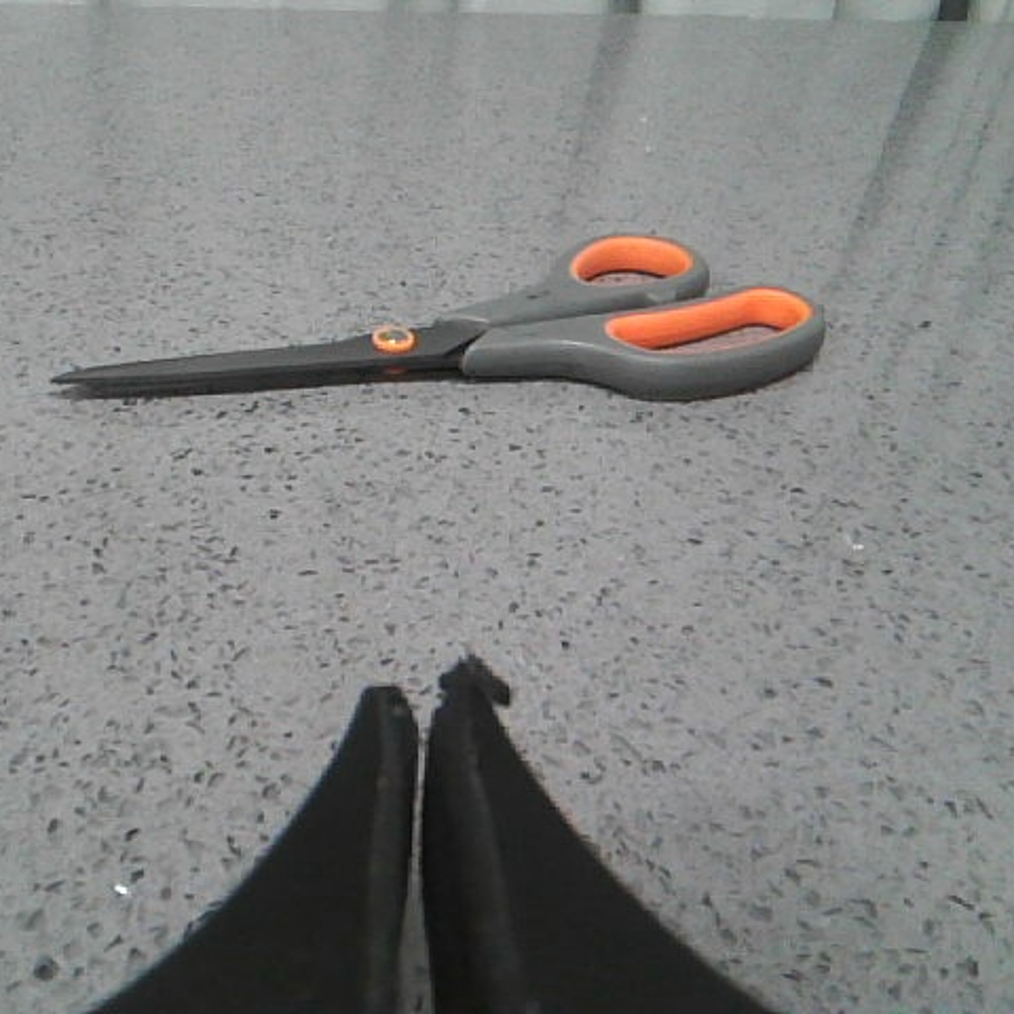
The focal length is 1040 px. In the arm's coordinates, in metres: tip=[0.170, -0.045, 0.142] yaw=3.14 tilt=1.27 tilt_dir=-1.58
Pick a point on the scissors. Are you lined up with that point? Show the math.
Scissors: pixel (486, 341)
Where the gripper would land if lowered vertically: (402, 946)
Offset right in the picture ≈ 0.019 m
Offset up in the picture ≈ 0.153 m
Picture right, in the arm's axes = (cos(yaw), sin(yaw)) = (cos(3.14), sin(3.14)) = (-1.000, 0.002)
Picture up, in the arm's axes = (-sin(yaw), cos(yaw)) = (-0.002, -1.000)
Move = offset right * picture right + offset up * picture up = 0.019 * (-1.000, 0.002) + 0.153 * (-0.002, -1.000) = (-0.019, -0.153) m
Target = tip + move = (0.170, -0.045) + (-0.019, -0.153) = (0.151, -0.198) m
Distance to move = sqrt((-0.019)^2 + (-0.153)^2) = 0.154 m
Lined up (within 0.02 m)? 0.154 >= 0.02, so no
